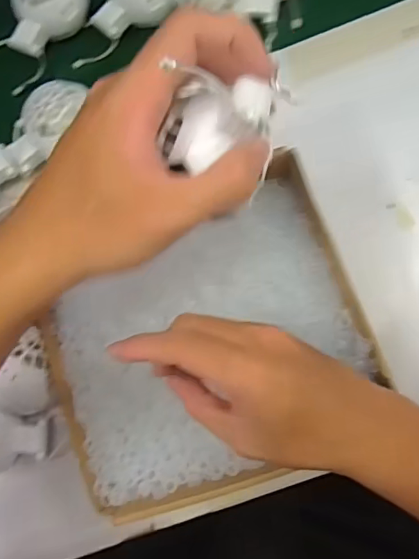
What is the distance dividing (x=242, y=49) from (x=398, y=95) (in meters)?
0.278

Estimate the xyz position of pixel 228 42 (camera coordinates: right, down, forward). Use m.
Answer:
(0.007, -0.096, 0.204)

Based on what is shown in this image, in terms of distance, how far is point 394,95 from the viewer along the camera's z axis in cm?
43.4

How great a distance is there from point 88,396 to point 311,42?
13.61 inches

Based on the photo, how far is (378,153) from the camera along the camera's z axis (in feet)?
1.441

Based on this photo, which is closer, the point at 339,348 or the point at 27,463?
the point at 339,348

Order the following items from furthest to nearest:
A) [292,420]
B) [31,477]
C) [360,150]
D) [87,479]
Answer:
[360,150] > [31,477] > [87,479] > [292,420]

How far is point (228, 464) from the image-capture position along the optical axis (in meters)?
0.343

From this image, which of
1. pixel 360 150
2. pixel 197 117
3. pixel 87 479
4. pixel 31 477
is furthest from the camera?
pixel 360 150

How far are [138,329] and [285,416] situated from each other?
13.8 cm

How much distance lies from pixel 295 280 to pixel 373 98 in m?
0.194

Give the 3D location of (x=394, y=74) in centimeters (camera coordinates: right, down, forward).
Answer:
(15.8, -17.5, 43.1)

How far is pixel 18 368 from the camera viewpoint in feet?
1.152

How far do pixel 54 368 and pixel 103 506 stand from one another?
100 mm

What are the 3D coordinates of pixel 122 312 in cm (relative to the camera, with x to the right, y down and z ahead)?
(-6.2, 2.4, 35.6)

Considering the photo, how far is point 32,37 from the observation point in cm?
43.1

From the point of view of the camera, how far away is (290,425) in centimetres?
26.0

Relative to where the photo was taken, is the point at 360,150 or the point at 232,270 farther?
the point at 360,150

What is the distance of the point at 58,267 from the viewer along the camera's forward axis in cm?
21.2

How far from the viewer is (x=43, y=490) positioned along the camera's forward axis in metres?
0.388

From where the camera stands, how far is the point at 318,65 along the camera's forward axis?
0.438 meters

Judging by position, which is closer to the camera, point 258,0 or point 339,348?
point 339,348

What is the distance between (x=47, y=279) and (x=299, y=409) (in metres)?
0.143
